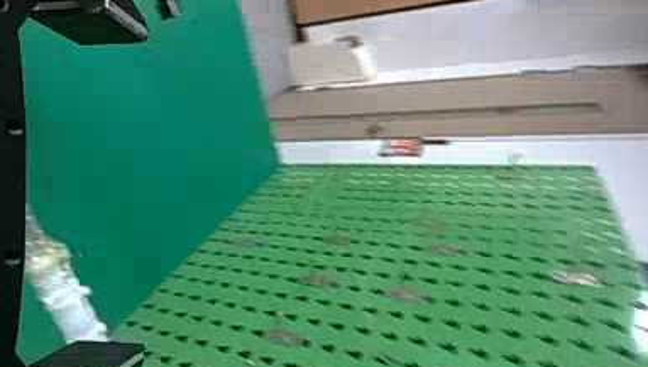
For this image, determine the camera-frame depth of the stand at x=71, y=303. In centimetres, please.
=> 41 centimetres.
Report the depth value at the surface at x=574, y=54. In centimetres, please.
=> 229 centimetres.
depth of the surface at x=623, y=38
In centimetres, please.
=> 214 centimetres.
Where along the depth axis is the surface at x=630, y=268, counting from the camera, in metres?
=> 0.67 metres.
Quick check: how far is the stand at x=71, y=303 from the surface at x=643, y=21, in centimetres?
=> 291 centimetres.
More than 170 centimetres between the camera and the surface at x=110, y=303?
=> No.
